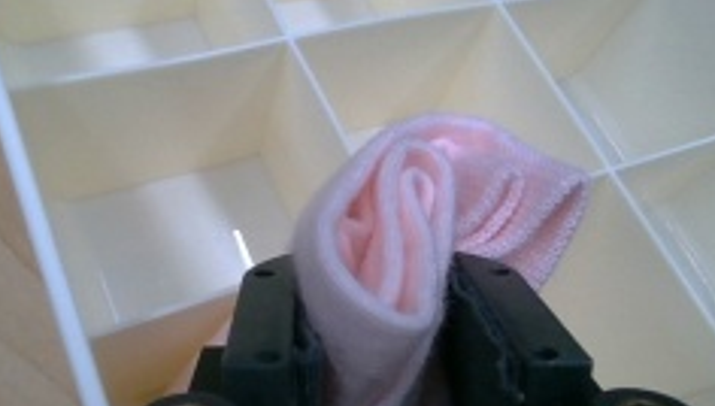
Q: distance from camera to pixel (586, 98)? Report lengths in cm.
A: ~24.4 centimeters
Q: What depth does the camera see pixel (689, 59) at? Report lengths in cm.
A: ~21.2 centimeters
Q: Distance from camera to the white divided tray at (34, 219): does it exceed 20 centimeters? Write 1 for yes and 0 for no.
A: 0
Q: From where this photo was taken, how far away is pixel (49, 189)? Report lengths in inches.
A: ~6.5 inches
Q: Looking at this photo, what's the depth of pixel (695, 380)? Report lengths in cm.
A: ~15.8 centimeters
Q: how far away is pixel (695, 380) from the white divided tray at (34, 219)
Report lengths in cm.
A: ~14.9 centimeters
